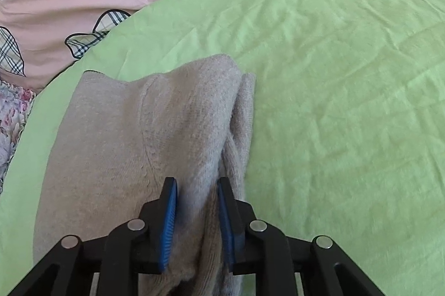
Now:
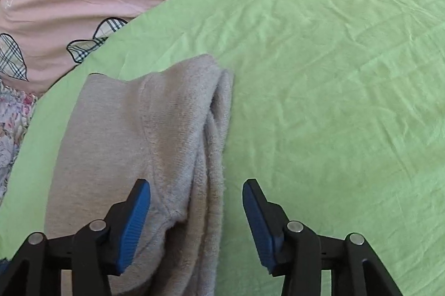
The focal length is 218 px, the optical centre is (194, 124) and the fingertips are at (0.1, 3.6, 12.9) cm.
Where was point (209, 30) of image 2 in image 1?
[224, 25]
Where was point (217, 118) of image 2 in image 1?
[237, 138]
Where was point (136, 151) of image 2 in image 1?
[135, 176]
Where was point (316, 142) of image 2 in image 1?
[360, 180]
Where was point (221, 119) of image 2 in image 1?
[241, 140]
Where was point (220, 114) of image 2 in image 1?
[240, 133]
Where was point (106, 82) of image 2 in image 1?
[102, 82]
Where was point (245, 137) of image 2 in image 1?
[271, 165]
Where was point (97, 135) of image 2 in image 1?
[91, 147]
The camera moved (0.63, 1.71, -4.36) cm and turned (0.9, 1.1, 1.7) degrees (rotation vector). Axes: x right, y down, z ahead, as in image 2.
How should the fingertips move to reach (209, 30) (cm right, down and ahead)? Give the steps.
In image 1: (224, 25)
Lens distortion: small
Without the rotation = (224, 25) rotated by (-0.9, -1.1, -1.7) degrees = (217, 29)
Shift in x = 217 - 209 = 8 px, too small to triangulate
Estimated depth ≈ 30.4 cm
Right of the camera ≈ 2.4 cm
Down from the camera ≈ -14.2 cm
Offset = (right, down, depth) - fingertips = (2.4, -14.2, 30.4) - (0.1, 3.6, 12.9) = (2.3, -17.8, 17.5) cm
Is that point where the fingertips would close? no
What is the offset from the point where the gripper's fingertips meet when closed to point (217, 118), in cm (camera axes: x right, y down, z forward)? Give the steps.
In image 1: (237, 138)
Lens distortion: small
Without the rotation = (237, 138) rotated by (-0.9, -1.1, -1.7) degrees = (233, 140)
Shift in y = 140 - 118 = 22 px
Pixels from centre = 140 - 124 = 16 px
Depth = (focal length * move down - pixels from centre * move ahead) / shift = (218 * 1.71 - 16 * (-4.36)) / 22 = (372.78 - (-69.76)) / 22 = 442.54 / 22 = 20.1 cm
Right of the camera = (x - centre x) * depth / focal length = (217 - 194) * 20.1 / 218 = 2.1 cm
Down from the camera = (y - centre y) * depth / focal length = (118 - 124) * 20.1 / 218 = -0.6 cm
Offset = (right, down, depth) - fingertips = (2.1, -0.6, 20.1) - (0.1, 3.6, 12.9) = (2.0, -4.2, 7.2) cm
Is that point where the fingertips would close? no
